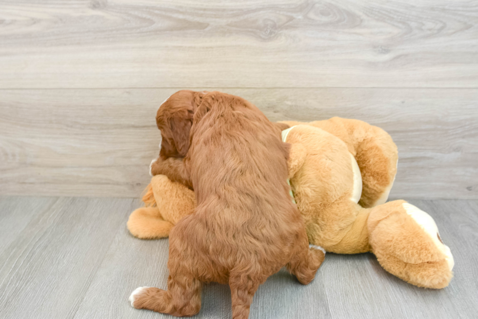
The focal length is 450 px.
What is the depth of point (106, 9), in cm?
72.4
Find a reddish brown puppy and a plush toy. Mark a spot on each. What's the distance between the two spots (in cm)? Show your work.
Reddish brown puppy: at (227, 204), depth ~ 54.3 cm
Plush toy: at (335, 201), depth ~ 63.2 cm
Gap in the image plane ~ 14.8 cm
Depth gap = 63.2 - 54.3 = 8.9 cm
Distance = sqrt(gap in the image plane**2 + depth gap**2) = sqrt(14.8**2 + 8.9**2) = 17.3 cm
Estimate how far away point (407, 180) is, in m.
0.805
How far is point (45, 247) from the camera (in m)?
0.718
